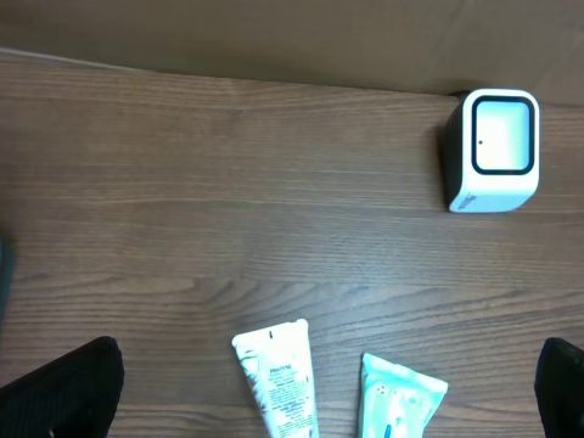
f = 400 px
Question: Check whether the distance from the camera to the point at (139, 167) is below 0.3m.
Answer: No

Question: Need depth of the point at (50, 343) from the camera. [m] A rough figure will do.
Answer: 0.40m

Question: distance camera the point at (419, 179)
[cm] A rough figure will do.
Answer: 48cm

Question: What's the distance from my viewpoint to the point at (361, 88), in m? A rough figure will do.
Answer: 0.51m

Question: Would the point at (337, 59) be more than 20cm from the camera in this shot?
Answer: Yes

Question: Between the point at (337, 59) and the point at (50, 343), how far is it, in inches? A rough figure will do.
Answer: 17in

